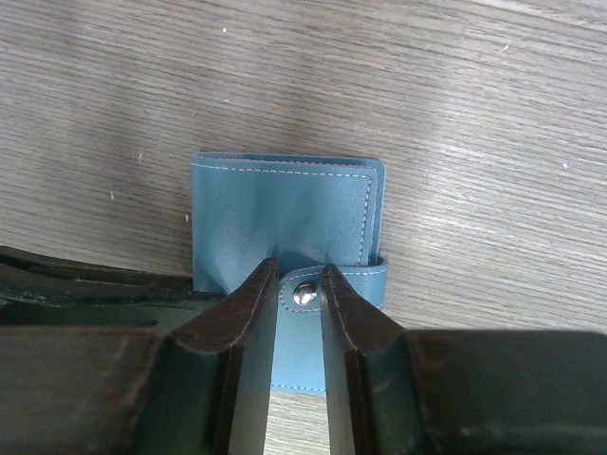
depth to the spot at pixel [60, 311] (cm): 10.9
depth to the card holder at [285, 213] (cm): 14.6
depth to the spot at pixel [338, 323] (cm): 8.6
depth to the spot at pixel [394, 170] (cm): 15.4
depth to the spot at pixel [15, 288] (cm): 9.5
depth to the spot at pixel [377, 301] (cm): 16.1
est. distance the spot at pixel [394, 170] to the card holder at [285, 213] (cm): 4.9
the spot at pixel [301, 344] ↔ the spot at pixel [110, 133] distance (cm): 12.4
